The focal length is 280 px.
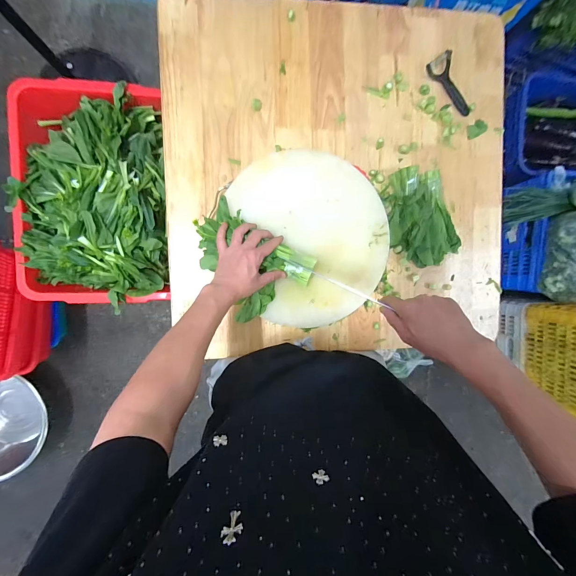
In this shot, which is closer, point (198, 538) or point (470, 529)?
point (198, 538)

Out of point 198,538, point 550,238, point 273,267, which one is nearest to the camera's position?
point 198,538

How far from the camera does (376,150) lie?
64.1 cm

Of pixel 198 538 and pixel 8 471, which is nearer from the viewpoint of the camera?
pixel 198 538

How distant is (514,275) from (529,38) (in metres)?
0.929

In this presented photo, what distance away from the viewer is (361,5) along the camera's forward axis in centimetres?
62.4

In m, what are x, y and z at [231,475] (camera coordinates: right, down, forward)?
(-0.052, 0.173, 0.259)

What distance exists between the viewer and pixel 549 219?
106.3 cm

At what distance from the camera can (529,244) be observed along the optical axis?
1.142 m

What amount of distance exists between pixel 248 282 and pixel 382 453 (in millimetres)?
324

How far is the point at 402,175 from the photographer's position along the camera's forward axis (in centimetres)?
61.1

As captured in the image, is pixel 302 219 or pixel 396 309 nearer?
pixel 396 309

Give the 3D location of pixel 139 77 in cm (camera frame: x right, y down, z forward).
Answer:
(-67.2, -95.1, 127.3)

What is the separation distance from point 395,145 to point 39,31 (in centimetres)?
161.9

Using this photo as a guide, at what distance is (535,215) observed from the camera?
1085mm

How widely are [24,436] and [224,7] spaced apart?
6.050ft

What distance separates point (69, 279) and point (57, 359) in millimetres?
821

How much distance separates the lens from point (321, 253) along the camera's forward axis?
603mm

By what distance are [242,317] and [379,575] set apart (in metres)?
0.437

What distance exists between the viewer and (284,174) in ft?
1.898

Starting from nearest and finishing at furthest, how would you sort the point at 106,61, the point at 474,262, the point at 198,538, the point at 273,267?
the point at 198,538
the point at 273,267
the point at 474,262
the point at 106,61

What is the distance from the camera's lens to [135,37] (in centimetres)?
122.2

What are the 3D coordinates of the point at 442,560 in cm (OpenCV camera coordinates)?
(10.8, 19.1, 19.7)
